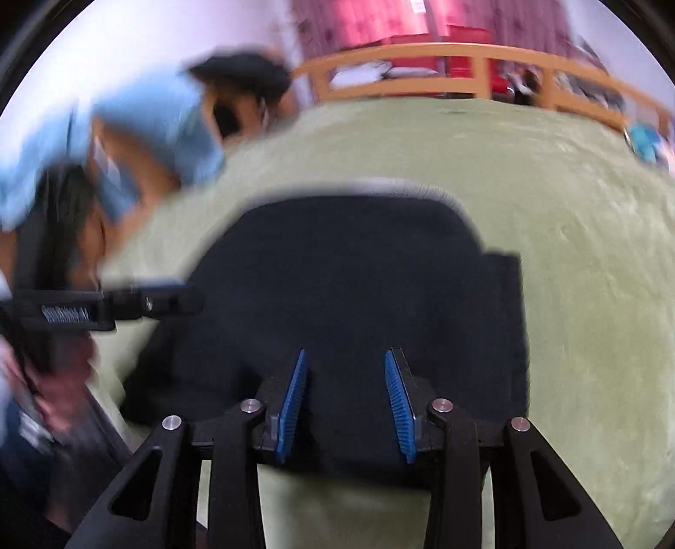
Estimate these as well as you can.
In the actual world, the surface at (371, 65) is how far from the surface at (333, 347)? Measured in 3D, the distance from the surface at (371, 65) to the surface at (333, 347) is 220.9 centimetres.
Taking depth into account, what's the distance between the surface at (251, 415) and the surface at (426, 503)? A straight line from the surface at (251, 415) to the surface at (426, 503) would be 13.6 centimetres long.
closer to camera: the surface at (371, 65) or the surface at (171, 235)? Depth-wise, of the surface at (371, 65) and the surface at (171, 235), the nearer is the surface at (171, 235).
